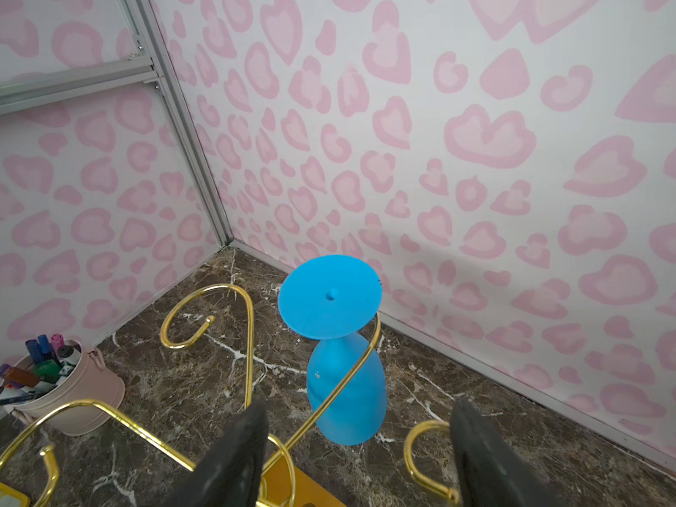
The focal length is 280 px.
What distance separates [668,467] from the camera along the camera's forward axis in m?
0.384

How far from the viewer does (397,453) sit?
1.394ft

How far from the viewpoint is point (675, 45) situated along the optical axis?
21.2 centimetres

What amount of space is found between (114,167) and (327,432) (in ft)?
1.995

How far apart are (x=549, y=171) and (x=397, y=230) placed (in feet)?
0.742

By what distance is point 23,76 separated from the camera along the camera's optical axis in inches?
17.71

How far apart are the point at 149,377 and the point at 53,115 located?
0.439m

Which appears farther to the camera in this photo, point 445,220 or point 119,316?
point 119,316

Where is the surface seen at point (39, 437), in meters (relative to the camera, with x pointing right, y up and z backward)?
(-0.471, -0.273, -0.482)

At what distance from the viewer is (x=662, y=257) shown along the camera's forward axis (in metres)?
0.286

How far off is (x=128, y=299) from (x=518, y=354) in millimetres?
825

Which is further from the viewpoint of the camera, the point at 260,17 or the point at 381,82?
the point at 260,17

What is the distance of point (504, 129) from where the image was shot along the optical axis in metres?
0.313

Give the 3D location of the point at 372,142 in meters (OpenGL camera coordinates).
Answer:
(0.053, 0.155, -0.418)

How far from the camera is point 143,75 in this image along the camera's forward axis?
0.538 metres

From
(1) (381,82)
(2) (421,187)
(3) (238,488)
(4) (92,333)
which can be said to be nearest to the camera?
(3) (238,488)

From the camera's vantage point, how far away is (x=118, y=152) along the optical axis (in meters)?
0.577

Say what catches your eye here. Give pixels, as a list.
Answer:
- glass (355, 418)
